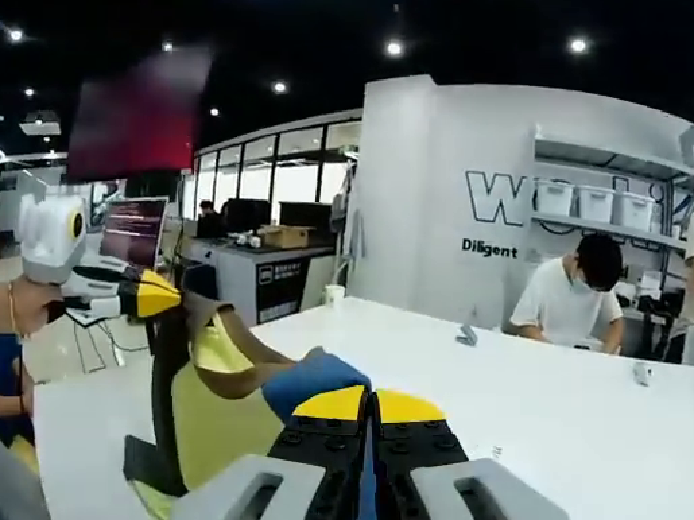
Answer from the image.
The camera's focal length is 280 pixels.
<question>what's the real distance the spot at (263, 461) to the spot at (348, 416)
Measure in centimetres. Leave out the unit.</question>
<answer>3.6</answer>
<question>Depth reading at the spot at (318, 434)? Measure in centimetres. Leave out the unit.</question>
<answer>7.5</answer>
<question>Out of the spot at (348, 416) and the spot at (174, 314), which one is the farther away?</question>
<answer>spot at (174, 314)</answer>
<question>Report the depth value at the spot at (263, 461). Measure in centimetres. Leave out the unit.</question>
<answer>5.7</answer>
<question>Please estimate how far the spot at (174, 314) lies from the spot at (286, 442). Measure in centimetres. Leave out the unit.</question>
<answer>23.0</answer>
